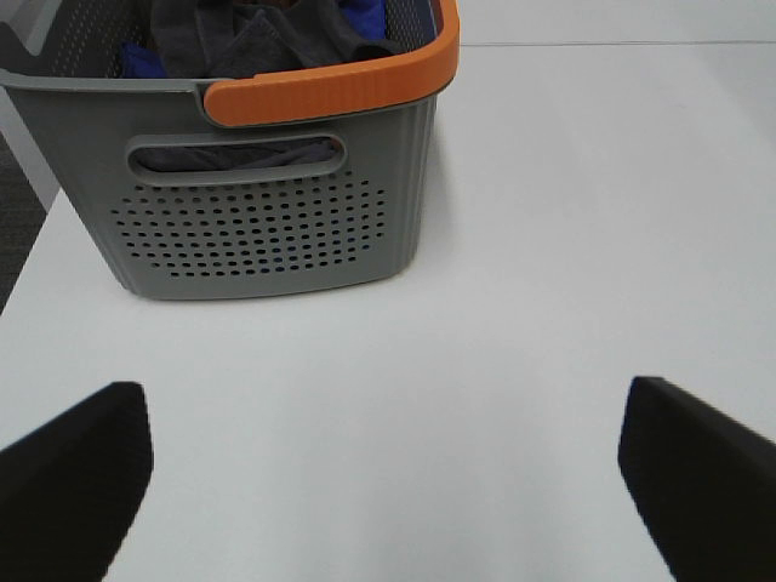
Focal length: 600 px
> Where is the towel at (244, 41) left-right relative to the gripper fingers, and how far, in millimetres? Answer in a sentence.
Relative to the jaws, the side-to-side position of the towel at (244, 41) is 102 mm to the left.
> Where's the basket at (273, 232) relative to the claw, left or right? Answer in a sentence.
Relative to the end effector, the basket at (273, 232) falls on the left.
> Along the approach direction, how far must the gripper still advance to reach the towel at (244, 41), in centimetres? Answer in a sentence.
The towel at (244, 41) lies ahead of the gripper tips, along the gripper axis, by 38.8 cm.
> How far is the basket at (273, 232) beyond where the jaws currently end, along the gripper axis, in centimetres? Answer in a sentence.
Along the gripper's pointing direction, the basket at (273, 232) lies ahead of the fingertips by 27.2 cm.
